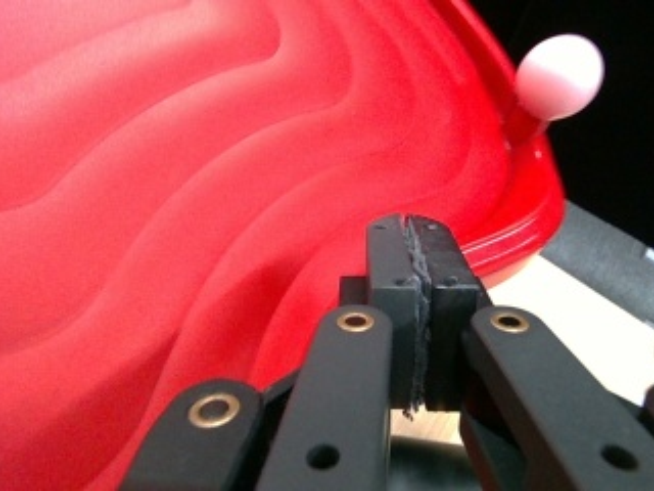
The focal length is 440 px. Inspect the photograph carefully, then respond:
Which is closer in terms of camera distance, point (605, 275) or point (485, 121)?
point (485, 121)

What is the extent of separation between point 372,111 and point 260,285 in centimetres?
7.5

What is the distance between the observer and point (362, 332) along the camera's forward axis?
2.81 inches

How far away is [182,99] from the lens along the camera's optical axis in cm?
11.9

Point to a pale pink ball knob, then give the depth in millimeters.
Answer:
[558, 78], 161 millimeters

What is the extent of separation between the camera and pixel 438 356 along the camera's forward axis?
8.2 cm

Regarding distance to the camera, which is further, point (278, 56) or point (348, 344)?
point (278, 56)

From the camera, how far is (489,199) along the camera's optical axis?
6.83 inches

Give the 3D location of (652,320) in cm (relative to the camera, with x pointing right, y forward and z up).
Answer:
(105.8, 135.6, -24.3)

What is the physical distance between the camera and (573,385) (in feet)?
0.189

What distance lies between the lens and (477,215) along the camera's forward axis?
0.550 feet

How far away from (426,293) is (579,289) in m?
0.570

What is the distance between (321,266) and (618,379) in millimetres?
513

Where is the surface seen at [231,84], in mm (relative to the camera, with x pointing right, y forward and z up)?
(-27, 128, 46)

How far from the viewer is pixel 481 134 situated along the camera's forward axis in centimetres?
18.3

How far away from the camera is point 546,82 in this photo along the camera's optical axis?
0.537ft

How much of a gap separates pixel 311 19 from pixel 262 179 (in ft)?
0.200

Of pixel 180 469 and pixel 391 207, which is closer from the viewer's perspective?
pixel 180 469
